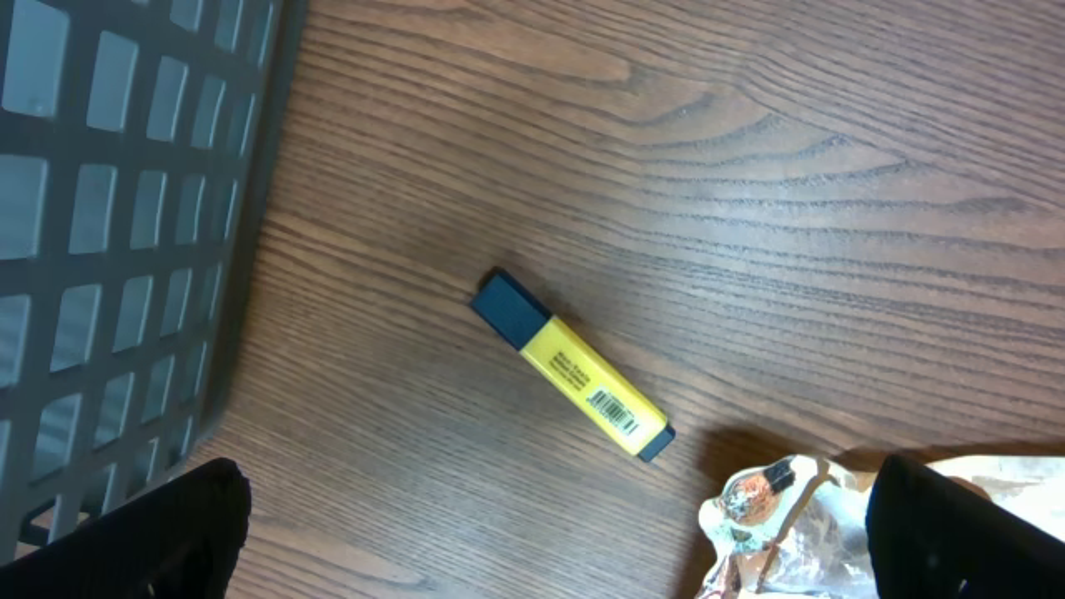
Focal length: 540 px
Prompt: Hey, how wide's the yellow highlighter? Tell me briefly.
Response: Measured across, the yellow highlighter comes to 24 mm.

Prompt: Tell me how long the yellow highlighter is, end to end. Tell me briefly.
Response: End to end, the yellow highlighter spans about 114 mm.

Prompt: Which is the far one, the yellow highlighter or the grey grid-walled basket? Use a full sentence.
Response: Comparing the grey grid-walled basket and the yellow highlighter, the more distant object is the yellow highlighter.

Prompt: distance the yellow highlighter at pixel (523, 321) and the grey grid-walled basket at pixel (145, 80)
Use a full sentence.
Response: The Euclidean distance from the yellow highlighter at pixel (523, 321) to the grey grid-walled basket at pixel (145, 80) measures 162 mm.

